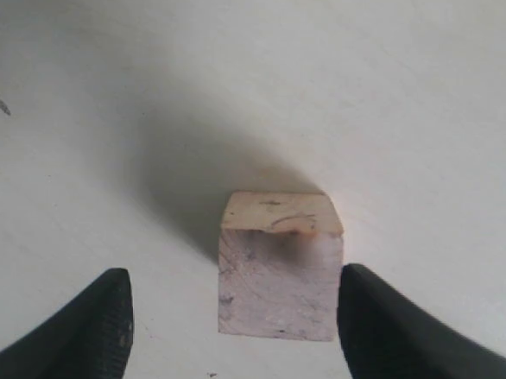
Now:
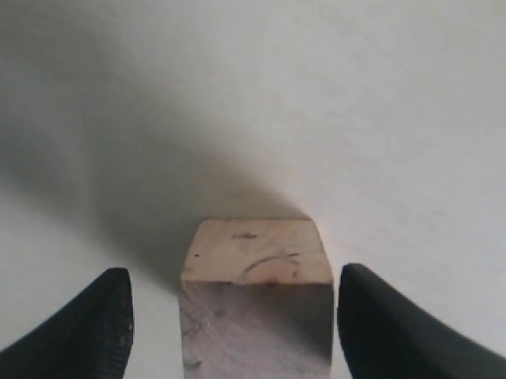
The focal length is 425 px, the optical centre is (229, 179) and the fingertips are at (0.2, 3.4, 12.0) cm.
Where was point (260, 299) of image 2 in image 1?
[283, 246]
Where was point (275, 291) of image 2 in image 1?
[296, 238]
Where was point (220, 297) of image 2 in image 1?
[252, 243]
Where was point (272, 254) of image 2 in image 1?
[294, 214]
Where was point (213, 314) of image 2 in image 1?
[245, 257]
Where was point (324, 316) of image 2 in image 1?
[335, 261]
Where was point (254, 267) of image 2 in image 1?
[279, 222]
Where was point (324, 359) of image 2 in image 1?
[333, 298]
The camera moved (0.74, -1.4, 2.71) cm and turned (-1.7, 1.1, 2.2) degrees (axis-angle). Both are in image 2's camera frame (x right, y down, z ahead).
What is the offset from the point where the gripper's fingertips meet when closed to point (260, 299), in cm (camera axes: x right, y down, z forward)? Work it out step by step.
In image 1: (283, 246)
Lens distortion: small
Corrected for the turn = (283, 246) rotated by (1.7, -1.1, -2.2) degrees = (277, 231)
Shift in y = 231 - 299 = -68 px
Pixels from centre = 231 - 179 = 52 px
Depth = (focal length * move down - pixels from centre * move ahead) / shift = (425 * (-1.4) - 52 * 2.71) / (-68) = (-595 - 140.92) / (-68) = -735.92 / (-68) = 10.8 cm
Right of the camera = (x - centre x) * depth / focal length = (260 - 229) * 10.8 / 425 = 0.8 cm
Down from the camera = (y - centre y) * depth / focal length = (299 - 179) * 10.8 / 425 = 3.0 cm
Offset = (right, down, depth) - fingertips = (0.8, 3.0, 10.8) - (0.2, 3.4, 12.0) = (0.6, -0.4, -1.2) cm
Between the fingers? yes
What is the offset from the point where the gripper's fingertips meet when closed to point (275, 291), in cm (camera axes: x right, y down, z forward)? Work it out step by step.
In image 1: (296, 238)
Lens distortion: small
Corrected for the turn = (296, 238) rotated by (1.7, -1.1, -2.2) degrees = (289, 223)
Shift in y = 223 - 291 = -68 px
Pixels from centre = 223 - 179 = 44 px
Depth = (focal length * move down - pixels from centre * move ahead) / shift = (425 * (-1.4) - 44 * 2.71) / (-68) = (-595 - 119.24) / (-68) = -714.24 / (-68) = 10.5 cm
Right of the camera = (x - centre x) * depth / focal length = (275 - 229) * 10.5 / 425 = 1.1 cm
Down from the camera = (y - centre y) * depth / focal length = (291 - 179) * 10.5 / 425 = 2.8 cm
Offset = (right, down, depth) - fingertips = (1.1, 2.8, 10.5) - (0.2, 3.4, 12.0) = (0.9, -0.6, -1.5) cm
Between the fingers? maybe
